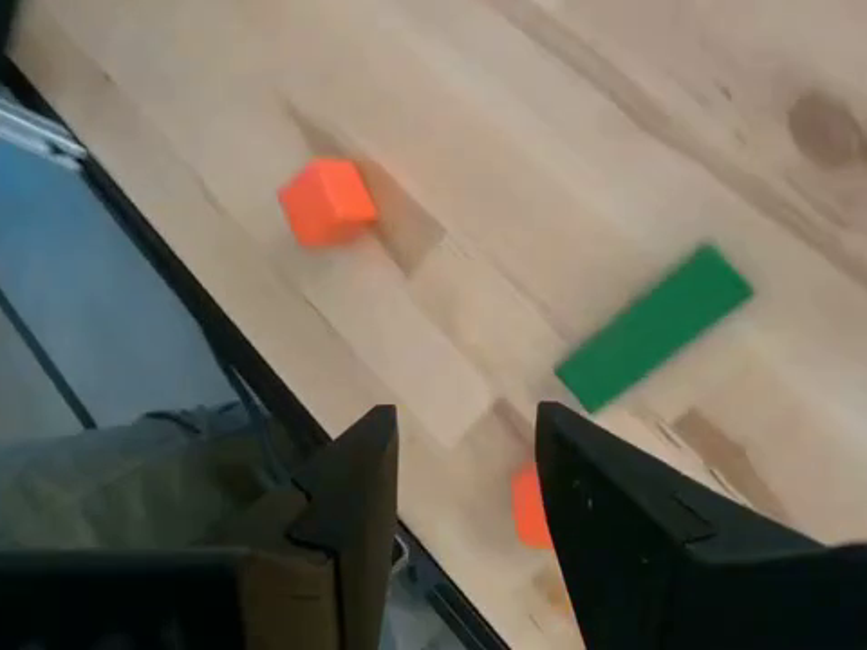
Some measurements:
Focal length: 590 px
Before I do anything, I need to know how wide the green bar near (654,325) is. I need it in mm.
25
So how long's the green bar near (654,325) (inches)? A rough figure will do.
3
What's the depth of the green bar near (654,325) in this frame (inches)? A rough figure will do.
9
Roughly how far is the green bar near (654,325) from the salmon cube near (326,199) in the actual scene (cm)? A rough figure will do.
15
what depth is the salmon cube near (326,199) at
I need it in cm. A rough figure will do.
27
